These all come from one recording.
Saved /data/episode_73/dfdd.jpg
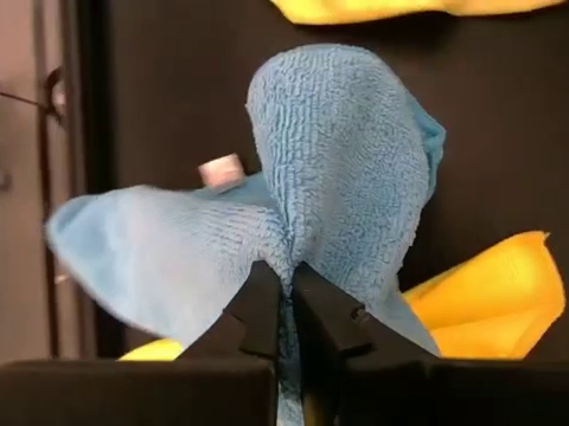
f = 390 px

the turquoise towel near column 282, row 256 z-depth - 10.0 centimeters.
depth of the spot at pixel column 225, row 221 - 11.6 centimeters.
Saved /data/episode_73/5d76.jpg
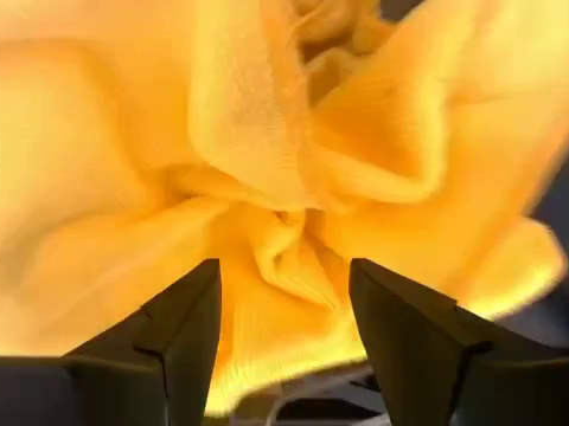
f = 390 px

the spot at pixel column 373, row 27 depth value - 14.9 centimeters.
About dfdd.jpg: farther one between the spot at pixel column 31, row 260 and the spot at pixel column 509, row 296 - The spot at pixel column 31, row 260.
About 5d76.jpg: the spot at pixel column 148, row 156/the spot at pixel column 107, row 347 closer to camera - The spot at pixel column 107, row 347.
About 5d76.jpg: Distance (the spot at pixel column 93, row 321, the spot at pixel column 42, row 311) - 2.0 centimeters.
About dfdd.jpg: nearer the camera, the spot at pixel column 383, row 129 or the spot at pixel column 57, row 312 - The spot at pixel column 383, row 129.
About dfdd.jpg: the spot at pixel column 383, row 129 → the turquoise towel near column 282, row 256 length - 5.2 centimeters.
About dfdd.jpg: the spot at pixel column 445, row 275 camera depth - 18.1 centimeters.
